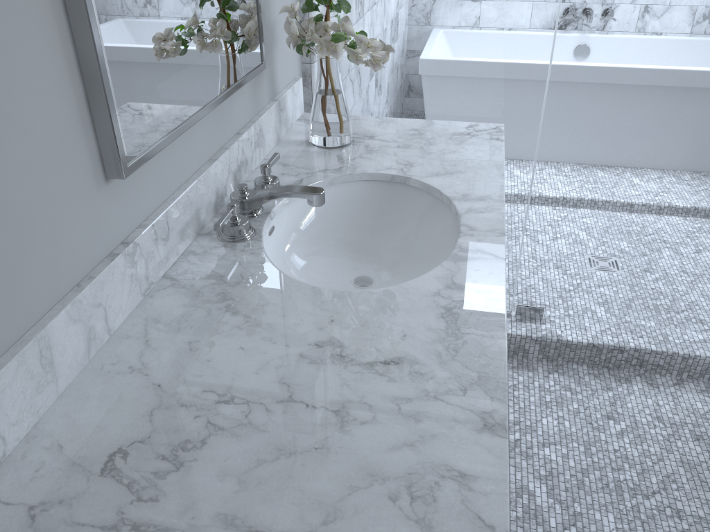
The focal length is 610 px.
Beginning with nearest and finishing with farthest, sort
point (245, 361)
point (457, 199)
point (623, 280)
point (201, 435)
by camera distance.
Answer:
1. point (201, 435)
2. point (245, 361)
3. point (457, 199)
4. point (623, 280)

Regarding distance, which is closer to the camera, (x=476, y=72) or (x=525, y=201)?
(x=525, y=201)

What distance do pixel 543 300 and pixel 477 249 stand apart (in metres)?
2.80

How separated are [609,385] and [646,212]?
2519mm

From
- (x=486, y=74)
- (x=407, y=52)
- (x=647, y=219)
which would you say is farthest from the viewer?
(x=407, y=52)

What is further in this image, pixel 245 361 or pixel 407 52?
pixel 407 52

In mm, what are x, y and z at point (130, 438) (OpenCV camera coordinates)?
(-292, 224, 799)

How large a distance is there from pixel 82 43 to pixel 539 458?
1646mm

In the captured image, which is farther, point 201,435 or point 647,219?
point 647,219

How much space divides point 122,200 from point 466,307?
1.97 ft

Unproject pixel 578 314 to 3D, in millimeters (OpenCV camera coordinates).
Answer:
(1355, 292, 3726)

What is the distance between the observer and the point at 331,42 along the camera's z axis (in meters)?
1.49

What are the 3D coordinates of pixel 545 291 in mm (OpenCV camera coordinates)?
(1193, 163, 3855)

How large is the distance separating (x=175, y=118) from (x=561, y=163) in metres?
4.11

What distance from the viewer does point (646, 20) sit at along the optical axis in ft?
16.6

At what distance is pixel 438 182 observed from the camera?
4.85 feet

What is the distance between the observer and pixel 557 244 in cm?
409

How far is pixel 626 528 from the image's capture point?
5.45ft

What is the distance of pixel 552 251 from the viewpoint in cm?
405

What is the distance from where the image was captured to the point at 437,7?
5.64 m

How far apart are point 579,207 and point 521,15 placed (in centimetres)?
204

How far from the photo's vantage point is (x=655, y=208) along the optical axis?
422 cm

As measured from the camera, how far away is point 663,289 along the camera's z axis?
3764 mm
